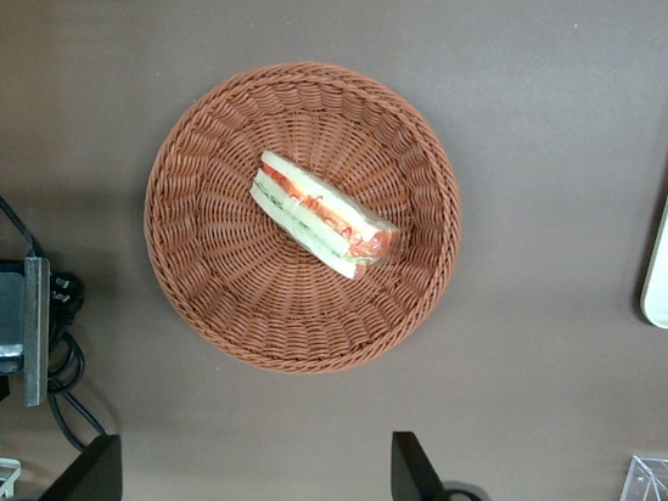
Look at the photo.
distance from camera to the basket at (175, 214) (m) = 0.454
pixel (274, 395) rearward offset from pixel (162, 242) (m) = 0.099
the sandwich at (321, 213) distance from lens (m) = 0.388
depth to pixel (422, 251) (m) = 0.466
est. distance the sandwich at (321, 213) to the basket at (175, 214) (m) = 0.158
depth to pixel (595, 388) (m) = 0.545
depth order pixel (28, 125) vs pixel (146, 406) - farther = pixel (146, 406)
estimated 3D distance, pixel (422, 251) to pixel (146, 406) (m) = 0.366
